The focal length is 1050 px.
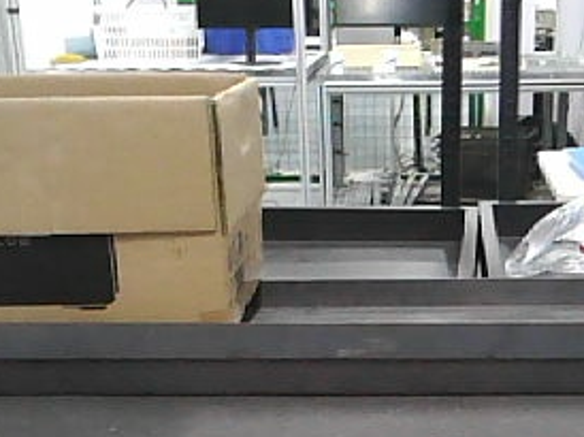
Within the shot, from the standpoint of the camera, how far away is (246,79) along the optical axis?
114.4cm

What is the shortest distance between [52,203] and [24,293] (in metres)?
0.098

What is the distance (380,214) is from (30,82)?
68.0 centimetres

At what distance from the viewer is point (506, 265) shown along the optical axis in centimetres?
154.8

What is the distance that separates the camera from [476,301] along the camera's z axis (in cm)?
120.6

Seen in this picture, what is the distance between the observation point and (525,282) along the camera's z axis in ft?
3.941

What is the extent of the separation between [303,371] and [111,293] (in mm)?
200

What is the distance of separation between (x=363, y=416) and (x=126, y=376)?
234 millimetres

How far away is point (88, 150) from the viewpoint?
996 mm

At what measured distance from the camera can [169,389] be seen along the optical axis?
1019mm

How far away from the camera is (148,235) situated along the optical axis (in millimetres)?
1017

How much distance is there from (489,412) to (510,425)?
0.104 feet

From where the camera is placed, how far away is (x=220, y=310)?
103.2cm

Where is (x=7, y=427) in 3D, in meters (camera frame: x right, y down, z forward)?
(-0.252, 0.188, 0.977)

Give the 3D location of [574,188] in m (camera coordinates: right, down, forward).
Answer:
(0.529, -0.058, 1.944)

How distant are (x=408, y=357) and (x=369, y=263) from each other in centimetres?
71.2

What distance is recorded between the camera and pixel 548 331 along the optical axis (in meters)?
0.942

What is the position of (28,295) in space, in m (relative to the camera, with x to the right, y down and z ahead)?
(-0.248, 0.075, 1.046)
